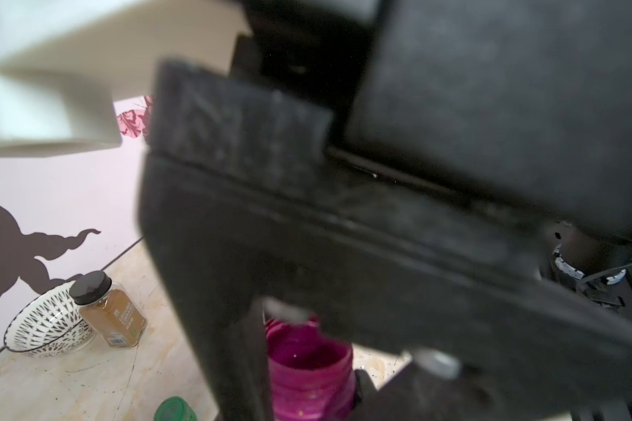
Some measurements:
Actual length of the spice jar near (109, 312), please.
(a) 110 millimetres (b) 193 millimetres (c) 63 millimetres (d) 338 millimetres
a

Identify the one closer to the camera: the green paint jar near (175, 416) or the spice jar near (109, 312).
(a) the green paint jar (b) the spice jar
a

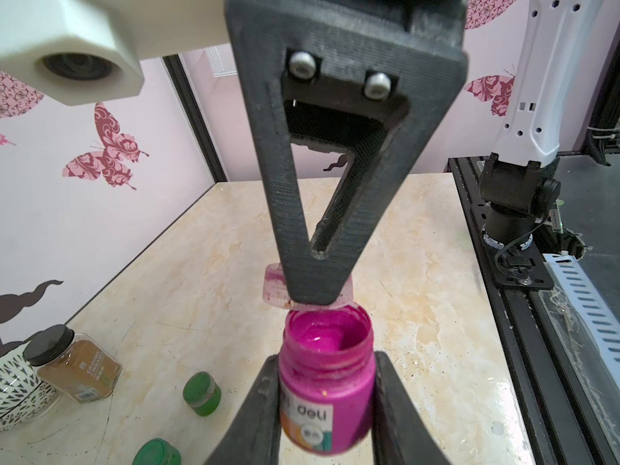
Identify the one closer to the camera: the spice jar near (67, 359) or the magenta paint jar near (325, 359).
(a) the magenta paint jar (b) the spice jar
a

